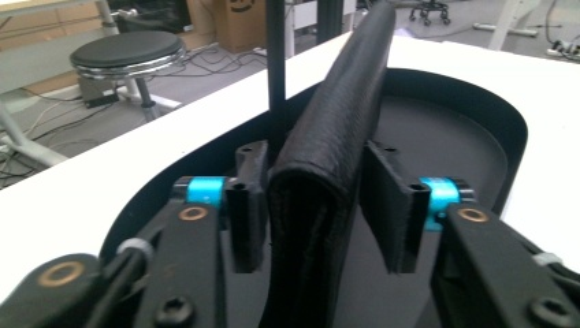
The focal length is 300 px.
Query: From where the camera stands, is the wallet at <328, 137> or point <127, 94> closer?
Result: The wallet at <328, 137>.
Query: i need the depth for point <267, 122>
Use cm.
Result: Around 21.5 centimeters.
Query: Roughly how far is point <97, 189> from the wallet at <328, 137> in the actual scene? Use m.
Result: Around 0.205 meters.
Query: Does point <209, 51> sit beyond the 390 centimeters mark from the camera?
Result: No.
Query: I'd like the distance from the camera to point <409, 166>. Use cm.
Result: Around 21.3 centimeters.
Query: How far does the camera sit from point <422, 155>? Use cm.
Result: Around 22.3 centimeters.
